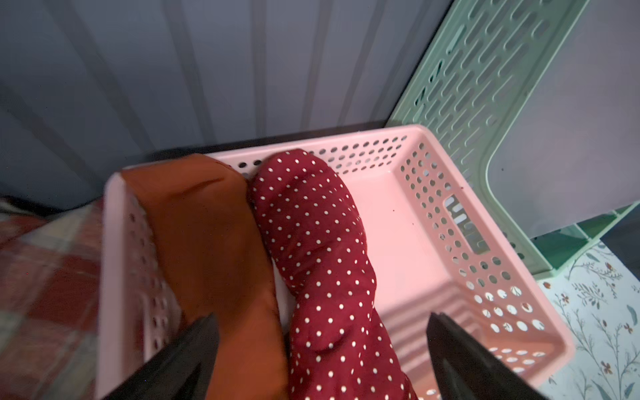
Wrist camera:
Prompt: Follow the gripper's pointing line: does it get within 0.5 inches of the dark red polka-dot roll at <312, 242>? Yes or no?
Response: No

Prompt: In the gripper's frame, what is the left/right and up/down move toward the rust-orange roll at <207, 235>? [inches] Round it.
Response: 4 inches left, then 1 inch down

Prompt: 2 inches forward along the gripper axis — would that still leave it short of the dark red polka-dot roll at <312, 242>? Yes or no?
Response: Yes

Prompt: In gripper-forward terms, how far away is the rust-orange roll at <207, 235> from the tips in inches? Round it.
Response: 4 inches

